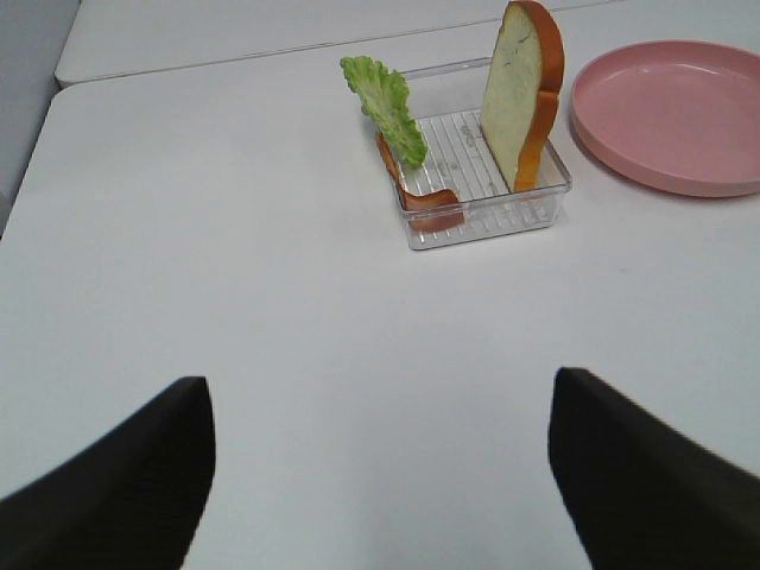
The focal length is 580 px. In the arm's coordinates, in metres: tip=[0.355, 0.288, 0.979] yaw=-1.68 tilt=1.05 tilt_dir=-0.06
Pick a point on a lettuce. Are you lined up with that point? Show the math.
Lettuce: at (386, 109)
Spot straight below the gripper: below the picture
Offset right in the picture ≈ -0.002 m
Offset up in the picture ≈ 0.388 m
Picture right, in the arm's axes = (cos(yaw), sin(yaw)) = (cos(-1.68), sin(-1.68)) = (-0.109, -0.994)
Picture up, in the arm's axes = (-sin(yaw), cos(yaw)) = (0.994, -0.109)
Move = offset right * picture right + offset up * picture up = -0.002 * (-0.109, -0.994) + 0.388 * (0.994, -0.109) = (0.386, -0.040) m
New position = tip + move = (0.355, 0.288) + (0.386, -0.040) = (0.741, 0.248) m
Length of the move = sqrt(0.386^2 + (-0.040)^2) = 0.388 m
Lined up (within 0.02 m)? 0.388 >= 0.02, so no
